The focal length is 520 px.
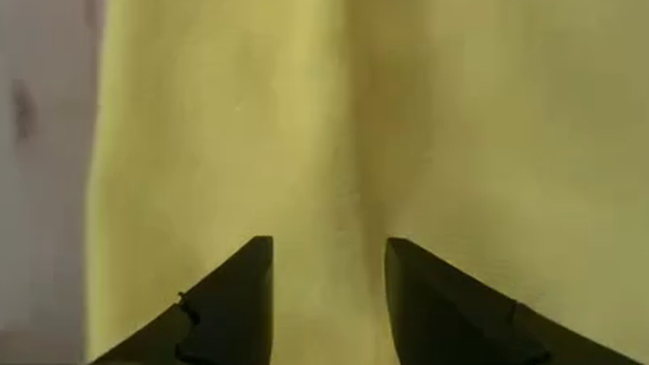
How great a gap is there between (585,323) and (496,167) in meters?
0.042

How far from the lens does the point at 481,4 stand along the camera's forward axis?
0.135 metres

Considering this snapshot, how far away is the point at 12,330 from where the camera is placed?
0.507ft

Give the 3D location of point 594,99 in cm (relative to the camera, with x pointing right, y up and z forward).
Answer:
(6.5, 2.0, 13.0)

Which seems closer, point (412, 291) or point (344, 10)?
point (412, 291)

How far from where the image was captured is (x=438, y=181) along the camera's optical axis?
5.33 inches

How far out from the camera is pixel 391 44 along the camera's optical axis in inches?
5.45

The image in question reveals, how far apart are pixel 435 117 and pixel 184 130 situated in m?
0.069

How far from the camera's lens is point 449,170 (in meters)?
0.135

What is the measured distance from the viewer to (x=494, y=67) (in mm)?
134

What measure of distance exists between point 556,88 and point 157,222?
11.1cm

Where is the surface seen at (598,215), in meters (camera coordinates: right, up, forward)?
(0.065, -0.008, 0.129)

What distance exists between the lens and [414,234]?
0.136m

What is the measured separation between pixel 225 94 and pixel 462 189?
69mm

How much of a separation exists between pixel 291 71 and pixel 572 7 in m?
0.072

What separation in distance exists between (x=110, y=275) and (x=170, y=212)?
2.6 cm

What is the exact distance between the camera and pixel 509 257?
132mm

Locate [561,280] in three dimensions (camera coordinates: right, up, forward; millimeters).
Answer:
(56, -23, 130)

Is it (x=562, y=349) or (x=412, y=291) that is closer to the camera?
(x=562, y=349)

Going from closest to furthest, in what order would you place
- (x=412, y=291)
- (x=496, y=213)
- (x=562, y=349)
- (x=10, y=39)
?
(x=562, y=349) → (x=412, y=291) → (x=496, y=213) → (x=10, y=39)

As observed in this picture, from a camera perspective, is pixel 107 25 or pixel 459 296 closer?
pixel 459 296

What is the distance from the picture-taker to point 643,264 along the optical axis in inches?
5.02

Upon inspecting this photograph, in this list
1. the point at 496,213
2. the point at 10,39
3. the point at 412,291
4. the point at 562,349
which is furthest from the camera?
the point at 10,39
